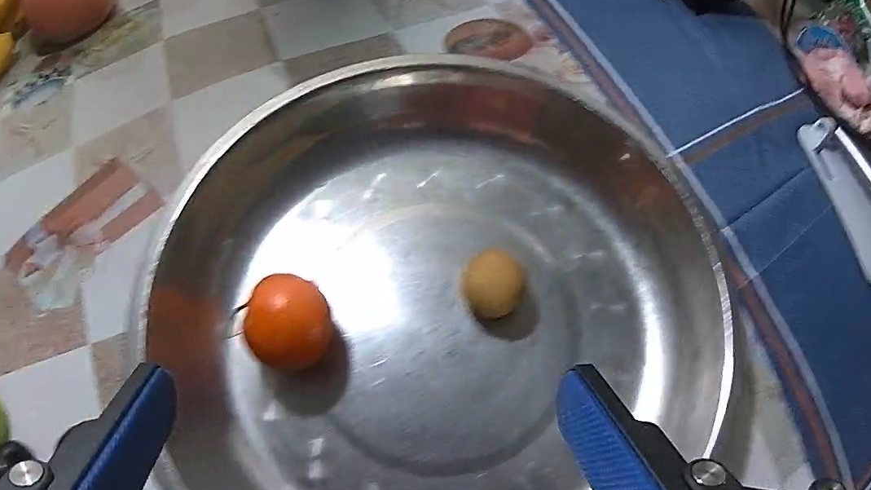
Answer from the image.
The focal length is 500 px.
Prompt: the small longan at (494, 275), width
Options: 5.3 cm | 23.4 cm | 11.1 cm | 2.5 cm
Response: 2.5 cm

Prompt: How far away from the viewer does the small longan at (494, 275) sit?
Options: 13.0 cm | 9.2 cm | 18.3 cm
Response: 18.3 cm

